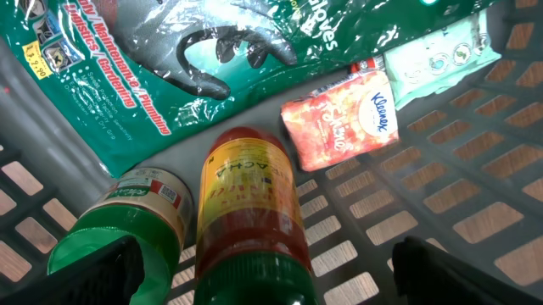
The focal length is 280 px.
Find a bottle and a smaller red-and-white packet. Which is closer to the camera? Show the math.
Bottle: at (253, 262), depth ≈ 9.4 cm
Smaller red-and-white packet: at (342, 124), depth ≈ 20.0 cm
Depths: 9.4 < 20.0
Closer: bottle
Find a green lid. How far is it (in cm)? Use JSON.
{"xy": [234, 284], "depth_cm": 9.0}
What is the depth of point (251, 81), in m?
0.196
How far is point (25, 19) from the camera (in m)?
0.174
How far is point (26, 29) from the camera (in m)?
0.176
